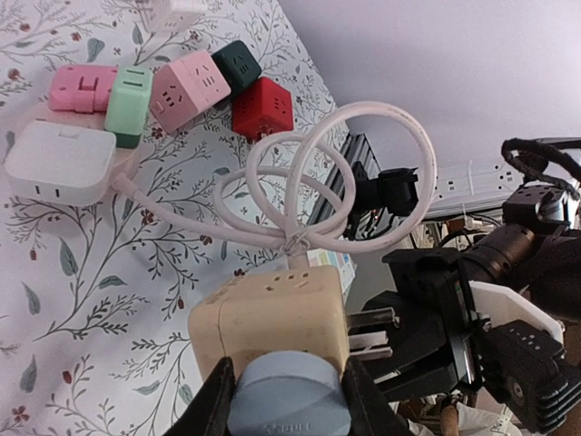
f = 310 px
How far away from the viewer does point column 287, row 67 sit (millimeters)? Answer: 523 mm
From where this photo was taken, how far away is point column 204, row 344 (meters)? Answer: 0.099 m
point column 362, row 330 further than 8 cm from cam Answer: yes
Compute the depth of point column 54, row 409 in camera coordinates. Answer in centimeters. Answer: 16.3 cm
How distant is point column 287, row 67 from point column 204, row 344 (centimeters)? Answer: 52.7 cm
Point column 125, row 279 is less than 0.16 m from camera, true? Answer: no
